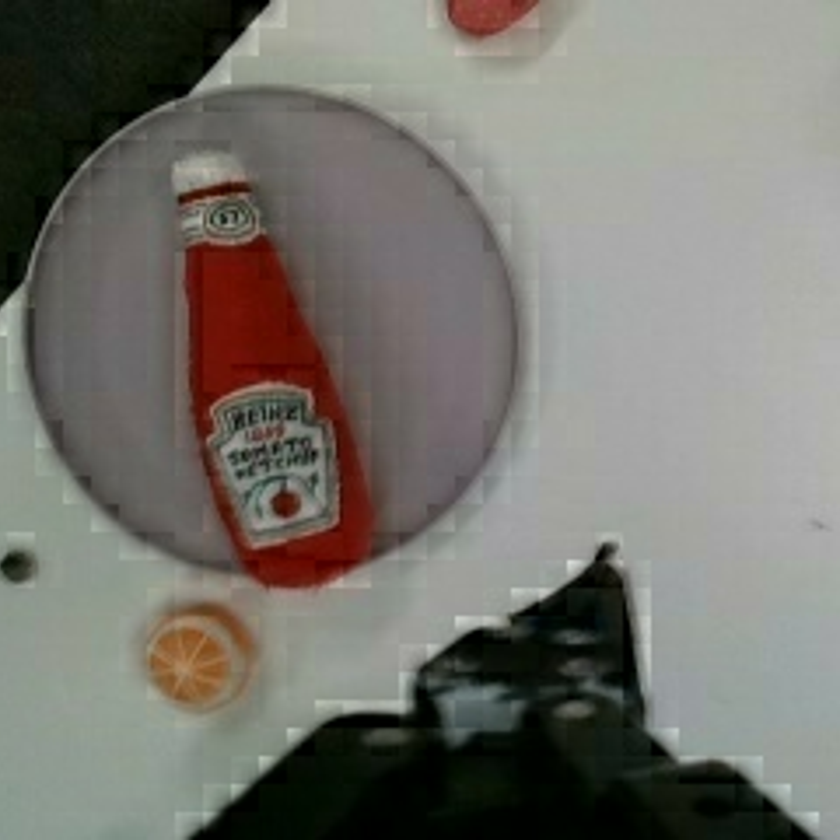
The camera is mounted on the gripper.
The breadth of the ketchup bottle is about 6 cm.
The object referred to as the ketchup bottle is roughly 22 cm long.
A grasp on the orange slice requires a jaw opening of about 5 cm.
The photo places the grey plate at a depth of 55 cm.
